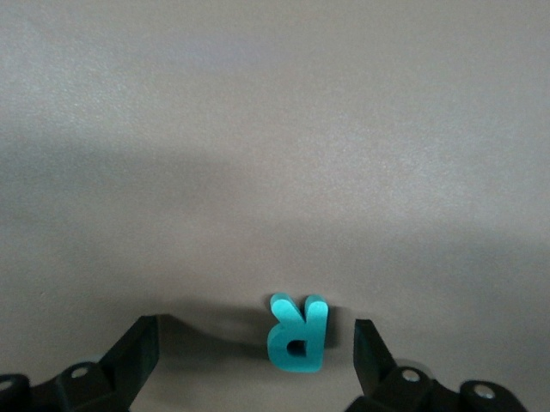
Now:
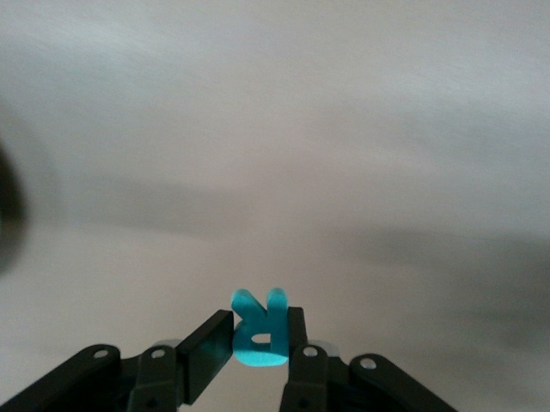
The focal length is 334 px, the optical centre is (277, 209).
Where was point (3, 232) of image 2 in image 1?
out of view
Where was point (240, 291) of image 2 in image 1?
moved
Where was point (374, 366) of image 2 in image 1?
on the gripper
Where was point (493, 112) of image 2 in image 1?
out of view
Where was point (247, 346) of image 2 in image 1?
moved
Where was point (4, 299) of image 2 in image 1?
out of view
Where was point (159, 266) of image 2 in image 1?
out of view
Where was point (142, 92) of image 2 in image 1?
out of view
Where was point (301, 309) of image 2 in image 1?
on the gripper
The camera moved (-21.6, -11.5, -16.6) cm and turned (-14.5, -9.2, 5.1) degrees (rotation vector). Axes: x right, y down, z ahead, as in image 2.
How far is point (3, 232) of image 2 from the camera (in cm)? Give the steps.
Same point in image 1: out of view, so can't triangulate
Depth by eye ≈ 30.2 cm
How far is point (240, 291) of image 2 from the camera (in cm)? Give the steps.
Same point in image 1: it moved, so can't triangulate
Depth by eye ≈ 14.3 cm
